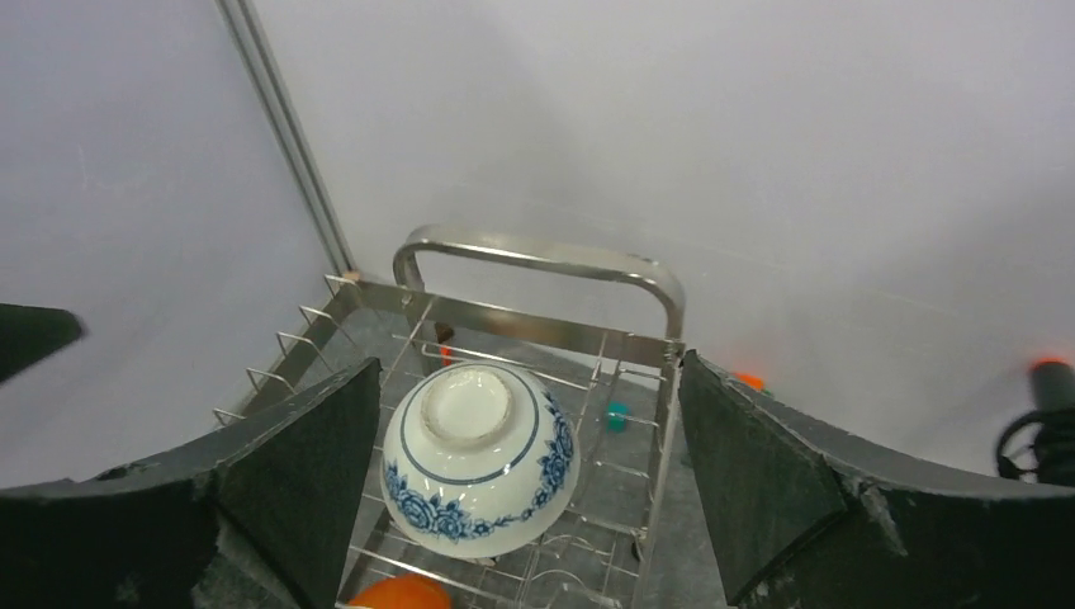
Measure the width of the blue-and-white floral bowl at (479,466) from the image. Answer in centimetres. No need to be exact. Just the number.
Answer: 11
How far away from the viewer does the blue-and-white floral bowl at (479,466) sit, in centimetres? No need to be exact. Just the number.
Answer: 27
